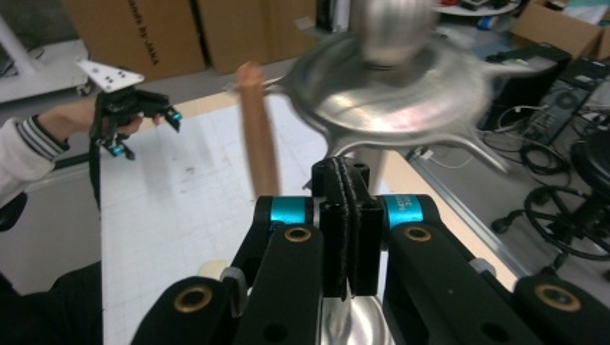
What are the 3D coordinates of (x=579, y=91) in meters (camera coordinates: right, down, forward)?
(1.202, -0.353, 1.363)

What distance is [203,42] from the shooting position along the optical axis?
206.4 centimetres

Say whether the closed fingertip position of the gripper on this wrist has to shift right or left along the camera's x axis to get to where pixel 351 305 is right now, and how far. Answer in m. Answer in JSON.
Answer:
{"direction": "right", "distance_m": 0.057}

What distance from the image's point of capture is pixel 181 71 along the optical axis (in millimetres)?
2068

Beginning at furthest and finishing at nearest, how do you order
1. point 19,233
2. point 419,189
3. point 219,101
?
1. point 19,233
2. point 219,101
3. point 419,189

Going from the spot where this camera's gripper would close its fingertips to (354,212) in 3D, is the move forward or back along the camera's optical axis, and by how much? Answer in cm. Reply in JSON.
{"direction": "back", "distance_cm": 3.2}

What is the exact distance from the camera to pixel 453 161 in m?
1.53

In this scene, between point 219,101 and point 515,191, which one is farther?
point 515,191

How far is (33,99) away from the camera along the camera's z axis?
1905 millimetres

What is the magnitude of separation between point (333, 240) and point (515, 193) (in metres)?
1.61

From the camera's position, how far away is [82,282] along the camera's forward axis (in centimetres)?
59.3

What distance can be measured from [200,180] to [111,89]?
0.22 meters

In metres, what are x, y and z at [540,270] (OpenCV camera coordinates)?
(0.865, 0.366, 1.142)

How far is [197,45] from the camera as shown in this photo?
200.7cm

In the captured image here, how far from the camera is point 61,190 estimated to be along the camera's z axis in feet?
4.68

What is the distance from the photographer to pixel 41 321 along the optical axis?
0.53 metres

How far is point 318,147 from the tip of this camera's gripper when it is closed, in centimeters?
56.4

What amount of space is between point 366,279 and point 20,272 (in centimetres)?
157.5

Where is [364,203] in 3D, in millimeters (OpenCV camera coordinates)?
(15, 8, 81)

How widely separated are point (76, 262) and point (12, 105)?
1338 mm

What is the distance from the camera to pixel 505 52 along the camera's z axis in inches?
59.84

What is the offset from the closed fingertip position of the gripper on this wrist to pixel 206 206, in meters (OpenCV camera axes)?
(-0.189, 0.057, 0.459)

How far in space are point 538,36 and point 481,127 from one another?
3.492ft

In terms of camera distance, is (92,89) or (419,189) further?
(92,89)

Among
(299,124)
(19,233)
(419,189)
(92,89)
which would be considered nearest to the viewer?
(419,189)

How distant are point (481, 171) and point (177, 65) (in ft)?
6.20
